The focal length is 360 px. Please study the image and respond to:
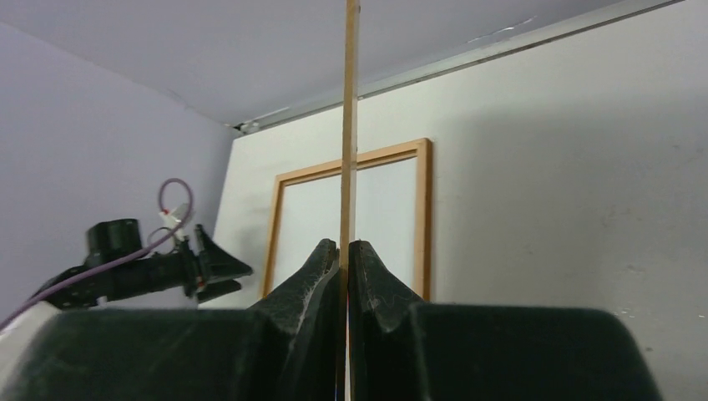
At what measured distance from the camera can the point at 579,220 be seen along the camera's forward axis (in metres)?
0.390

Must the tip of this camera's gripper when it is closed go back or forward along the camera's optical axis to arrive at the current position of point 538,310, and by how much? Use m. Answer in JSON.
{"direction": "back", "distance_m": 0.116}

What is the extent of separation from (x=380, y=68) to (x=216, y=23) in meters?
0.278

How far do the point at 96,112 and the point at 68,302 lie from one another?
0.417 meters

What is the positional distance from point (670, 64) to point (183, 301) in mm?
918

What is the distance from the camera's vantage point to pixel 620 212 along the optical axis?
36.8cm

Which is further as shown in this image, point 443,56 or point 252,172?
point 252,172

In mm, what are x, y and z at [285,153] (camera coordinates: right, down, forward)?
(-138, -99, 767)

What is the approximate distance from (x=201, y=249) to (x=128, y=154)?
331mm

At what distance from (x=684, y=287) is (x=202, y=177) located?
88.5 centimetres

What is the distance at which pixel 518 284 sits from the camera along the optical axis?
41.0cm

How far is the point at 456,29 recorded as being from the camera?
0.524m

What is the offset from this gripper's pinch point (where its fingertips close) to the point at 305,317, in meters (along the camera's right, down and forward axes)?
(-0.006, 0.004, -0.080)

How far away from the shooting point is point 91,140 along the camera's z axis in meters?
0.711

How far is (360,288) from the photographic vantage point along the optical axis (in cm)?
9.3

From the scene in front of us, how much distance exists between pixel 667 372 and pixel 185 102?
93.0 cm

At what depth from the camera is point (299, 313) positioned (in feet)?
0.238

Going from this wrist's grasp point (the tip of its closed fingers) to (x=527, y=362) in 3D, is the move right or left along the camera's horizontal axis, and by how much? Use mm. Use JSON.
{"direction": "right", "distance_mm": 18}

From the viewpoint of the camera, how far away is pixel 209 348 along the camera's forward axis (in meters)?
0.031

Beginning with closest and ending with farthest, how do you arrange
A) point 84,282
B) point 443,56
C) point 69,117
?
point 84,282, point 443,56, point 69,117

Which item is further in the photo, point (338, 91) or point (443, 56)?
point (338, 91)

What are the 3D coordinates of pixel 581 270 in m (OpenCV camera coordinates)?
(0.241, 0.073, 0.375)

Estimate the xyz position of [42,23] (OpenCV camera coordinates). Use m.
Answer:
(-0.532, -0.304, 0.618)

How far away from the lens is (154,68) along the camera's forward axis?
2.353 feet

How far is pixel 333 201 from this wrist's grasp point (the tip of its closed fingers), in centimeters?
48.5

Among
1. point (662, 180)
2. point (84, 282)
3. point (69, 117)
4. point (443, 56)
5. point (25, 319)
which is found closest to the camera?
point (662, 180)

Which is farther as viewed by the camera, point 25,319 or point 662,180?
point 25,319
